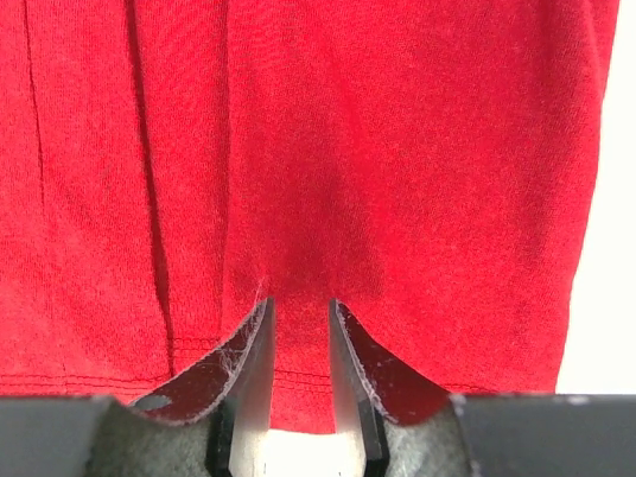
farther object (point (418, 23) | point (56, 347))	Point (56, 347).
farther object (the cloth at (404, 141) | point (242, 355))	The cloth at (404, 141).
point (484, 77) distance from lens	14.0 cm.
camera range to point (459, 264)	15.7 cm.
